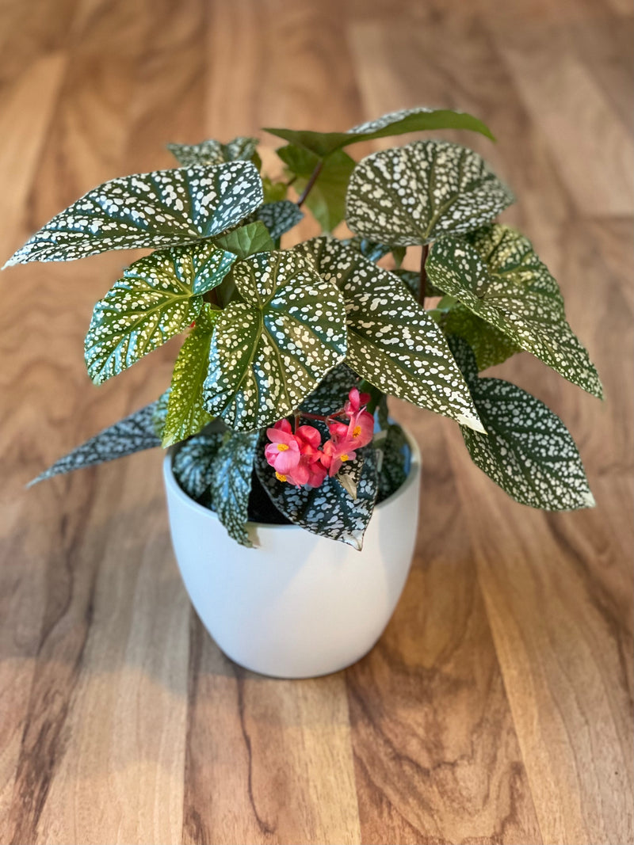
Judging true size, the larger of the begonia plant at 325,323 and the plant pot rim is the begonia plant.
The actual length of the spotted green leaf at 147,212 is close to 14.4 cm.
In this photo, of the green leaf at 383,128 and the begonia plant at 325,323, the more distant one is the green leaf.
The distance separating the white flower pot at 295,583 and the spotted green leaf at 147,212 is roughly 23.9 cm.
